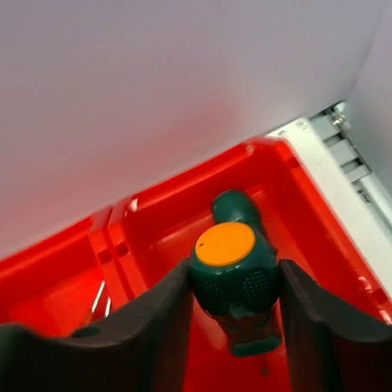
<question>Is the red bins at (324,220) further left than the gripper is?
A: Yes B: No</question>
<answer>B</answer>
